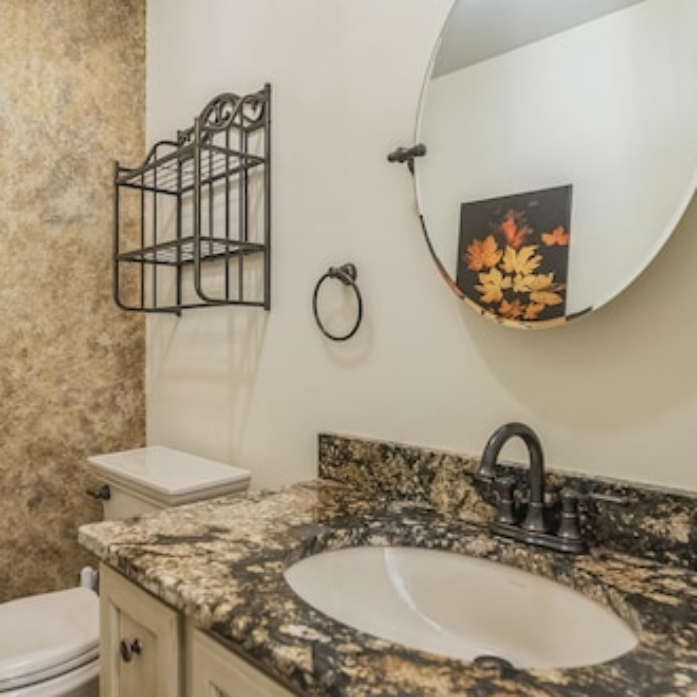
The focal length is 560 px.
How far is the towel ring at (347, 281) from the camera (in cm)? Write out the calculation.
Edges: (338, 265), (338, 343)
Physical size ~ 17.7 cm
Apparent size = 343 - 265 = 78 px
Depth = focal length * physical size / apparent size = 560 * 17.7 / 78 = 127.1 cm
